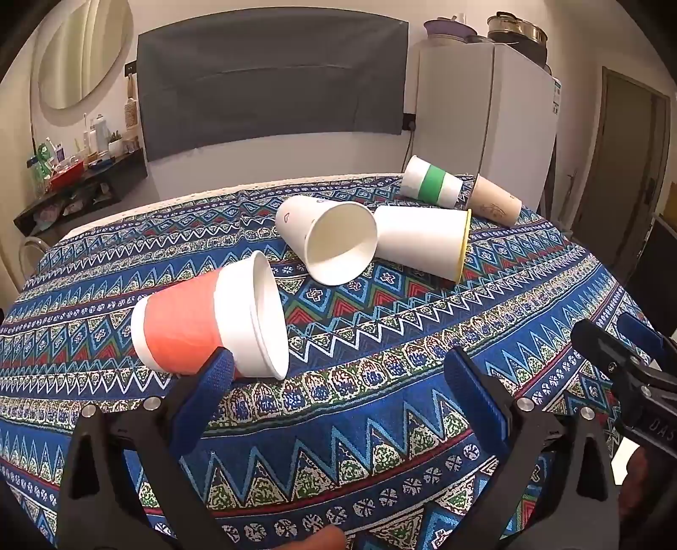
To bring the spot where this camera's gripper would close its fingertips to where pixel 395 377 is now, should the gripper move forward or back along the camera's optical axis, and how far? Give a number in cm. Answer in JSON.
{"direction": "forward", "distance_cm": 3.2}

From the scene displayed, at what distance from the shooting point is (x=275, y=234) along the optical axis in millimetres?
304

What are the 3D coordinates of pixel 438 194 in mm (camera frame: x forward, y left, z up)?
(369, -157, 127)

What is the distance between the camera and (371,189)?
0.438 meters

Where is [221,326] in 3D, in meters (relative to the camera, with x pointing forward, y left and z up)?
(0.117, 0.057, -0.025)

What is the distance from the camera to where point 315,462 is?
0.116m

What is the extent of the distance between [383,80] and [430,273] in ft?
3.606

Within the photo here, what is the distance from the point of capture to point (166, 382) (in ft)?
0.469

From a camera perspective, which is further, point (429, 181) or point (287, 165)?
point (287, 165)

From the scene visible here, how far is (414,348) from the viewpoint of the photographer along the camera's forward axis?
0.181m

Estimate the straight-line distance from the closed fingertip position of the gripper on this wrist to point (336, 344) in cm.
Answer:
5.3

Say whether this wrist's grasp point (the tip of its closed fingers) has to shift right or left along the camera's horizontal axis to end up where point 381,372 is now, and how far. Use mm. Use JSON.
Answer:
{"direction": "right", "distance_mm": 30}

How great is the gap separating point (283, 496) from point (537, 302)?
0.288 metres

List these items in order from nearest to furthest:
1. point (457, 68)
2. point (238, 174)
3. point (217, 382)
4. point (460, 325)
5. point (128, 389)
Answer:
point (217, 382)
point (128, 389)
point (460, 325)
point (457, 68)
point (238, 174)

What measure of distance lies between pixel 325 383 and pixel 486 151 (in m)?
0.935

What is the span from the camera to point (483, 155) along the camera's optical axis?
75.2 centimetres

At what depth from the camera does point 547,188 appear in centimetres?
136.7

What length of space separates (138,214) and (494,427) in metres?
0.545

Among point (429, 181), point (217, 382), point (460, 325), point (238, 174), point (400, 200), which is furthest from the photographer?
point (238, 174)

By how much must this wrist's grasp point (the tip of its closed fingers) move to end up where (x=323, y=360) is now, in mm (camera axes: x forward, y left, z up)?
(40, 9, -22)

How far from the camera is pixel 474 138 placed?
766 mm

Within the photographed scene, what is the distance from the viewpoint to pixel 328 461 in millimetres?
116

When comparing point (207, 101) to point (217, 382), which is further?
point (207, 101)

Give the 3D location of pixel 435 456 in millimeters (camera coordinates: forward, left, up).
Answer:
(117, -57, -104)

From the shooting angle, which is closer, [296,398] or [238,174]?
[296,398]

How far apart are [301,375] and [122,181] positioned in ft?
3.312

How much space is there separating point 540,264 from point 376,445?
0.323m
